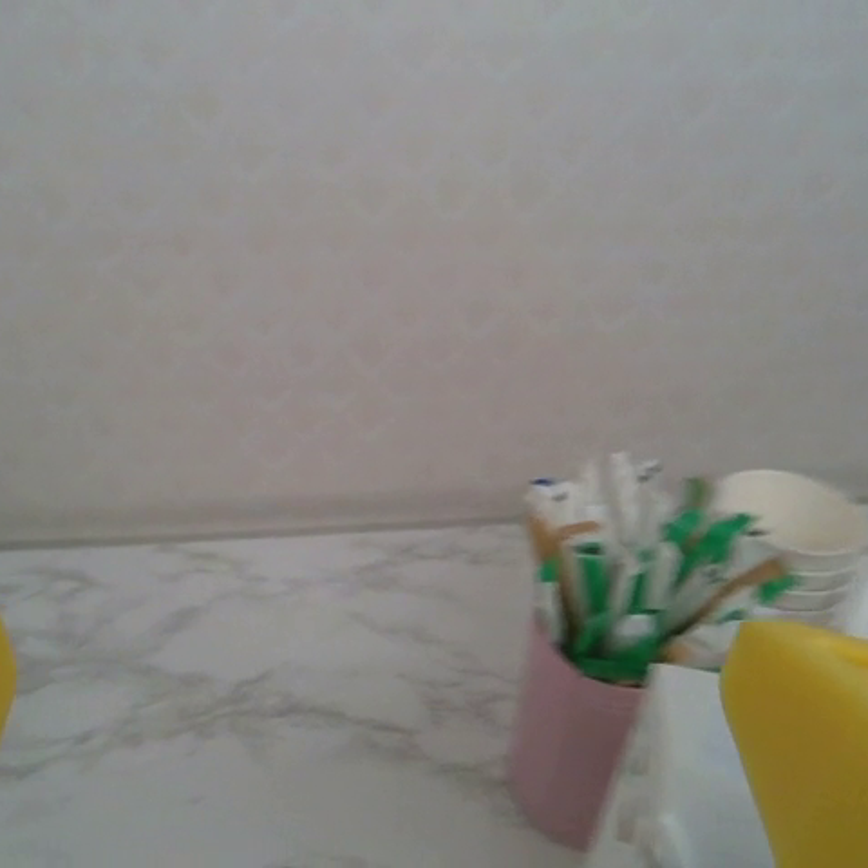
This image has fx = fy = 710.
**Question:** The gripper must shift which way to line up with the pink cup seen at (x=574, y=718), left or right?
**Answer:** Right

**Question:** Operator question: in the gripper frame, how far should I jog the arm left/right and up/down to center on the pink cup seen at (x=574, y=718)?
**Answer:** Right 11.6 cm, down 26.3 cm

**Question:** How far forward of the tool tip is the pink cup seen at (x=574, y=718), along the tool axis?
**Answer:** Roughly 20.2 cm

